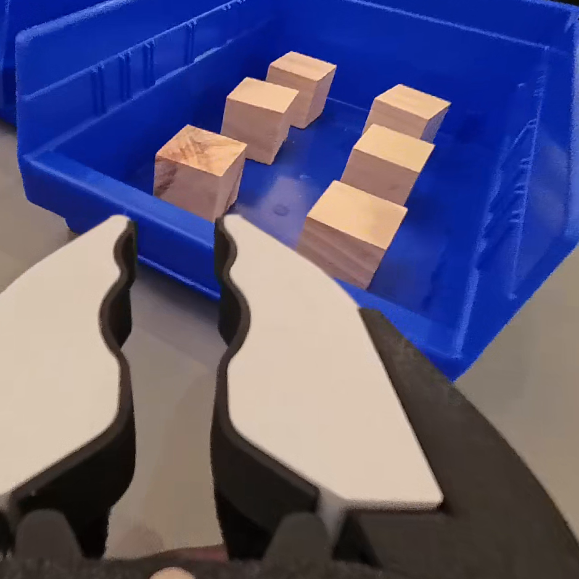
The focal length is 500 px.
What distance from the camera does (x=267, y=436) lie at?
7.3cm

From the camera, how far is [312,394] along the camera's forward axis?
80mm

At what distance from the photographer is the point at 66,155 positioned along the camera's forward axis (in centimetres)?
22.8

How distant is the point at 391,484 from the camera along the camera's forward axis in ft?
0.23

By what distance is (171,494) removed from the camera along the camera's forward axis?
0.18m

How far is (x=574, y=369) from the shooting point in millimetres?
272

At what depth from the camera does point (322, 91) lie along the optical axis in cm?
37.9

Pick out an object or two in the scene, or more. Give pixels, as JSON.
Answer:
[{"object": "blue plastic bin", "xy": [515, 179]}]
